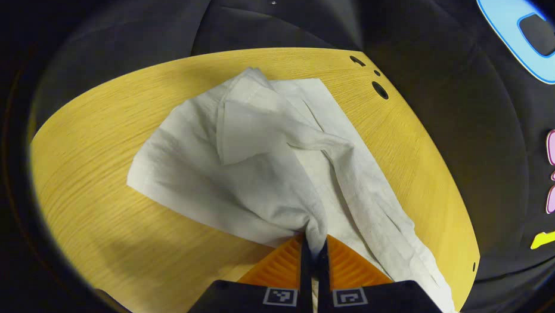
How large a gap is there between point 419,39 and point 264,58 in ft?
1.286

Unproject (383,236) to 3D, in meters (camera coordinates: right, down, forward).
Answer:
(0.110, 0.100, 0.166)

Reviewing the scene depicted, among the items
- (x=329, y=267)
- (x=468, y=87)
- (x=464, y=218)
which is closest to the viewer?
(x=329, y=267)

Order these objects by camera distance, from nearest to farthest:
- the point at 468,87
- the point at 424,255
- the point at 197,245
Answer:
1. the point at 197,245
2. the point at 424,255
3. the point at 468,87

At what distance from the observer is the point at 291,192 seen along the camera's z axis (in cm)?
14.9

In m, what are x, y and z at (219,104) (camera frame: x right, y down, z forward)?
(-0.051, -0.050, 0.154)

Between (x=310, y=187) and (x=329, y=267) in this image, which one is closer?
(x=329, y=267)

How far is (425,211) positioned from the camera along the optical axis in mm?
241

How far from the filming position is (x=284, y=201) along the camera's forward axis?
0.144m

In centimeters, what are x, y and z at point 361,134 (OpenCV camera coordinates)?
(11.4, -3.5, 24.0)

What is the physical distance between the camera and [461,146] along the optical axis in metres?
0.331

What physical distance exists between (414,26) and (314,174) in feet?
1.550

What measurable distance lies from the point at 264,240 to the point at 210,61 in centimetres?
20.3

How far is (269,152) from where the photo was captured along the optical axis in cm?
15.8

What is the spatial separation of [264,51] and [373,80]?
289 mm

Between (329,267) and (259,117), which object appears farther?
(259,117)

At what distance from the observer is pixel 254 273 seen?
8.4cm

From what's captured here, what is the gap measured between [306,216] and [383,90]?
1.320ft

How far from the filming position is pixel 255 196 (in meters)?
0.136

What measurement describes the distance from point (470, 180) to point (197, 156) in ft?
2.130

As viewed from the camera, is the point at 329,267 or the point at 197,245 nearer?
the point at 329,267

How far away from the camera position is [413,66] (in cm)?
35.0

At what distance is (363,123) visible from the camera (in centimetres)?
25.7
